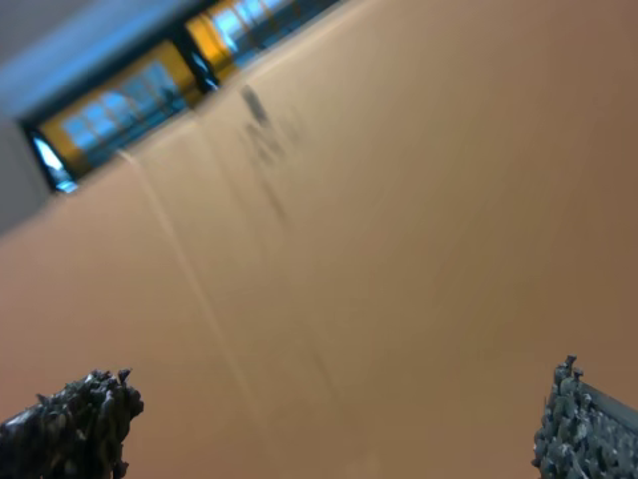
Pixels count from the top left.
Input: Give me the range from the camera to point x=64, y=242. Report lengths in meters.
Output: 0.801m
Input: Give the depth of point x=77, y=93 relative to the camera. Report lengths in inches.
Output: 117.9in
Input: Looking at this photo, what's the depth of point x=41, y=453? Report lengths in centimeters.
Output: 7.1cm
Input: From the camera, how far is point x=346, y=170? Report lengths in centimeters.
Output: 68.5cm
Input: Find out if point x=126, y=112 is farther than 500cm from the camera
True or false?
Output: False
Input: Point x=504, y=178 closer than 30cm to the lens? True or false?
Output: False
